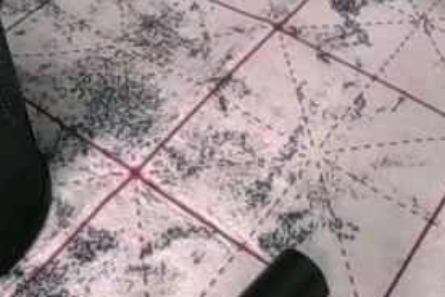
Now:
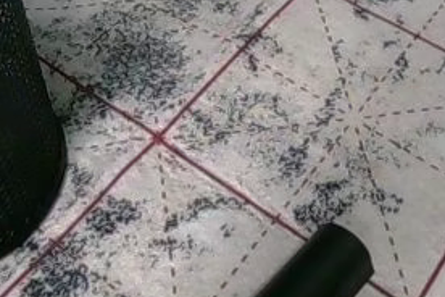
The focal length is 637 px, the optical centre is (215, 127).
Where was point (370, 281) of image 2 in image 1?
out of view
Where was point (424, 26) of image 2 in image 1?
[381, 68]
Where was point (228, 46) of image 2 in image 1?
[200, 88]
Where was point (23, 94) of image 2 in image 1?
[10, 134]
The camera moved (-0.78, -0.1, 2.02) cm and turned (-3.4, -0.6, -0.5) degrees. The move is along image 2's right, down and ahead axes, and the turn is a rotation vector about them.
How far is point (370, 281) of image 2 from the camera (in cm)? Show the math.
Same point in image 1: out of view, so can't triangulate
Estimated depth ≈ 18.8 cm
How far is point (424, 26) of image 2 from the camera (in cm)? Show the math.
Same point in image 1: (381, 68)
Lens distortion: small
Corrected for the turn = (381, 68) rotated by (3.4, 0.6, 0.5) degrees = (390, 31)
Parallax in x = 390 − 424 = -34 px
Pixels from centre = 390 − 215 = 175 px
Depth = (focal length × move right − pixels from centre × move ahead) ÷ parallax = (637 × (-0.78) − 175 × 2.02) ÷ (-34) = (-496.86 − 353.5) ÷ (-34) = -850.36 ÷ (-34) = 25.0 cm
